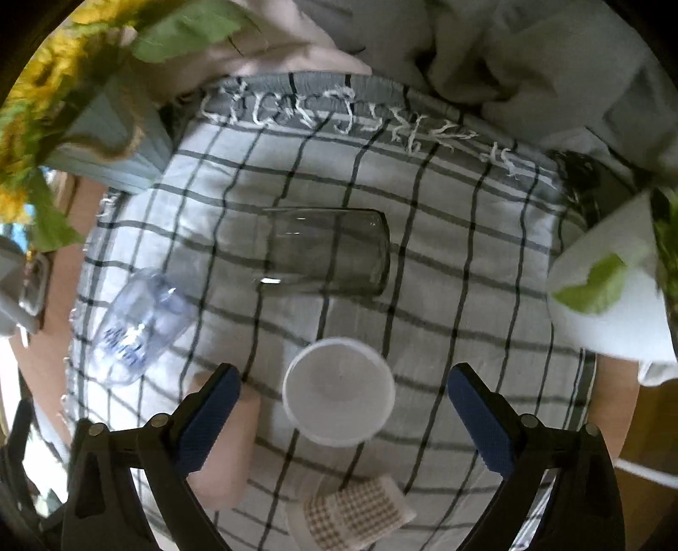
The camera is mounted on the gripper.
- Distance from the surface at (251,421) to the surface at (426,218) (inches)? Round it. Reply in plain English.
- From the surface at (426,218) to the surface at (251,421) it is 9 inches.
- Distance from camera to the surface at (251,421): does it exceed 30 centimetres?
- no
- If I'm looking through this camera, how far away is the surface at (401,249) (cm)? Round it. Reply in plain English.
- From the lens, the surface at (401,249) is about 22 centimetres away.
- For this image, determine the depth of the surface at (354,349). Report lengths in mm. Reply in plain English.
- The surface at (354,349) has a depth from the camera of 151 millimetres.
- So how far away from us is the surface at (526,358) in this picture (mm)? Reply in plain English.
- Looking through the camera, the surface at (526,358) is about 204 millimetres away.
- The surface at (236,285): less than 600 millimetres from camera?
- yes
